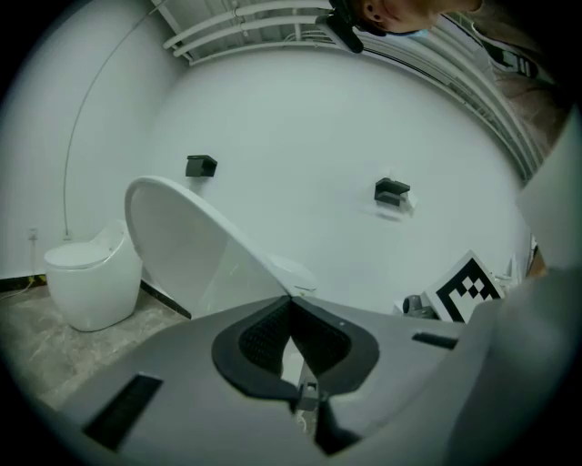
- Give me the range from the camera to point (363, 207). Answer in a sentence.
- From where the picture was taken, point (363, 207) is about 683 millimeters away.
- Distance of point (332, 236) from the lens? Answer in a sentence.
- From the viewpoint of this photo, point (332, 236) is 693 millimeters away.
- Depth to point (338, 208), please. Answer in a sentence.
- The estimated depth of point (338, 208) from the camera is 694 millimeters.
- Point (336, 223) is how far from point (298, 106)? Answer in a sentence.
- The direct distance between point (298, 106) and point (336, 223) works out to 808 millimeters.
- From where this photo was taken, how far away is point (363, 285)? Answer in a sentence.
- The camera sees point (363, 285) at a depth of 670 millimeters.
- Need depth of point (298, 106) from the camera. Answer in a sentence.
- Point (298, 106) has a depth from the camera of 724 millimeters.
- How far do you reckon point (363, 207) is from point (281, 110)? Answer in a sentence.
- The real-world distance between point (363, 207) and point (281, 110) is approximately 803 millimeters.
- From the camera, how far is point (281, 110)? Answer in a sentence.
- The z-distance from the camera to point (281, 110) is 734 millimeters.
